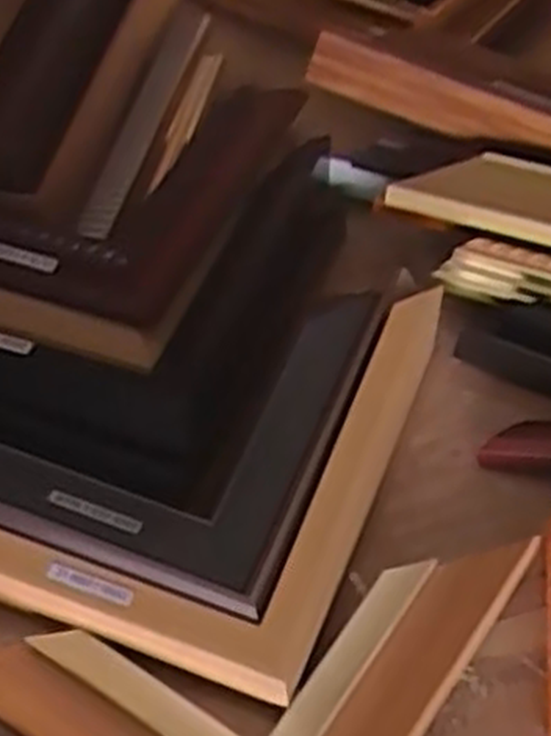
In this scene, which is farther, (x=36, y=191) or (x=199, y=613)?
(x=36, y=191)

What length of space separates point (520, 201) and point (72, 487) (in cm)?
26.0

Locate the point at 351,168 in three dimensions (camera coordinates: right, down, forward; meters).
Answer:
(0.041, -0.105, 0.568)

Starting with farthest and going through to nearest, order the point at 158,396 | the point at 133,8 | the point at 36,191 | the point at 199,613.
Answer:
the point at 133,8 > the point at 36,191 > the point at 158,396 > the point at 199,613

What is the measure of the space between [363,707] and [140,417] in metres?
0.16

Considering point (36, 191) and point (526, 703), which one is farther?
point (36, 191)

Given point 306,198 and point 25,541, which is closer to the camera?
point 25,541

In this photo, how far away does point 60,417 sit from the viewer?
1.488 ft

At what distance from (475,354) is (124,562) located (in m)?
0.21

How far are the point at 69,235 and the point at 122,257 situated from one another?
2.6 cm

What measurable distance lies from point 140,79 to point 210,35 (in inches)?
2.28

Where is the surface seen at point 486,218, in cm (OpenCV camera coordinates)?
(10.3, -7.1, 51.3)

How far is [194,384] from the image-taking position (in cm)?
46.0

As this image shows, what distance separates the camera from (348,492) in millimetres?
452

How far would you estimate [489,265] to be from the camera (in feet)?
1.70

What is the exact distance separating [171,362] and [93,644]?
0.428 ft

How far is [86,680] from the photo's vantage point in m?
0.44

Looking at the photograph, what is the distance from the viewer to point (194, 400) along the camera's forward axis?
45.8 cm

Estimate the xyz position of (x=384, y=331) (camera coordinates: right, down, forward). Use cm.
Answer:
(5.0, -1.6, 47.5)

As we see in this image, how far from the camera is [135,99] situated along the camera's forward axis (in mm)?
554

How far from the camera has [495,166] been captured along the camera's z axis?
1.730 feet

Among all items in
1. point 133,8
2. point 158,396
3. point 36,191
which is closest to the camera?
point 158,396

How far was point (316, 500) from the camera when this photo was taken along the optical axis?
17.04 inches
